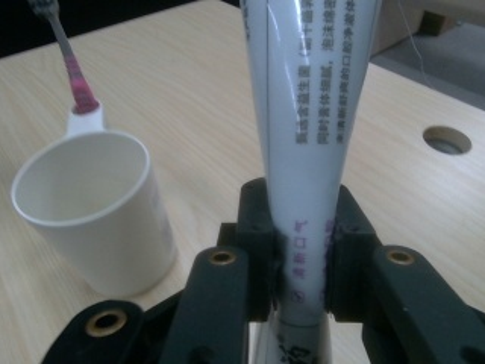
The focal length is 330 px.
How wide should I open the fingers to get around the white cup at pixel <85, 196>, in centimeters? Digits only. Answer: 7.2
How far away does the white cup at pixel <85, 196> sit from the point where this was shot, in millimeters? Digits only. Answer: 238
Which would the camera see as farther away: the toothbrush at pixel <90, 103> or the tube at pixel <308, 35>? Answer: toothbrush
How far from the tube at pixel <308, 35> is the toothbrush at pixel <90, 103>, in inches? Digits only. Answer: 8.8
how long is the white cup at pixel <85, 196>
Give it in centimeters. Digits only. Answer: 11.3
